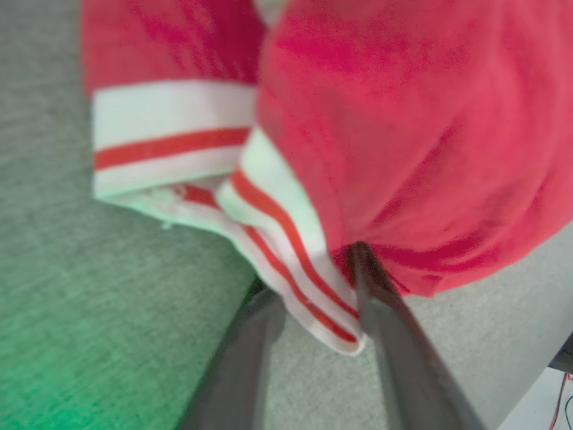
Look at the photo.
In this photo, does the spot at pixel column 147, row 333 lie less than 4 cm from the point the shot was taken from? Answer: no
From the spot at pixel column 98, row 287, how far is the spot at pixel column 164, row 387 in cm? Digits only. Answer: 3.3
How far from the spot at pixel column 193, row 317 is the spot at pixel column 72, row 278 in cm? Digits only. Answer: 2.8
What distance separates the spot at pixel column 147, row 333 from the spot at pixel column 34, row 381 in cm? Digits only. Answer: 2.6
